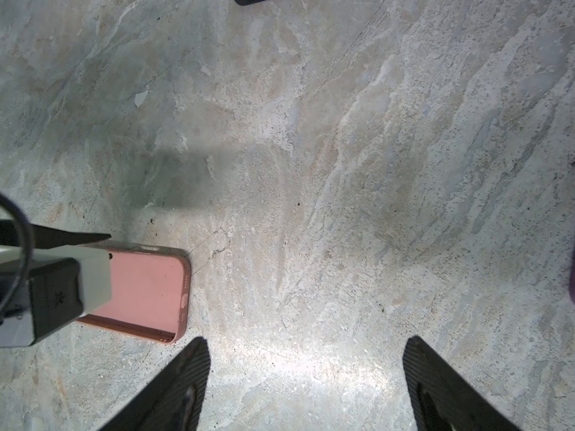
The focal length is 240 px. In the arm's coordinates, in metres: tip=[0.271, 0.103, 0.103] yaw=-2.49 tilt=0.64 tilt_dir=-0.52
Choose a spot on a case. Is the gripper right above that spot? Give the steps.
Case: pixel (148, 288)
Where the gripper would land: (338, 296)
Offset right in the picture ≈ -0.187 m
Offset up in the picture ≈ -0.002 m
Picture right, in the arm's axes = (cos(yaw), sin(yaw)) = (cos(-2.49), sin(-2.49)) = (-0.795, -0.606)
Picture up, in the arm's axes = (-sin(yaw), cos(yaw)) = (0.606, -0.795)
Move = offset right × picture right + offset up × picture up = -0.187 × (-0.795, -0.606) + (-0.002) × (0.606, -0.795) = (0.147, 0.115) m
Target = tip + move = (0.271, 0.103) + (0.147, 0.115) = (0.418, 0.218) m
Distance to move = √(0.147² + 0.115²) = 0.187 m
Lined up (within 0.02 m)? 0.187 ≥ 0.02, so no
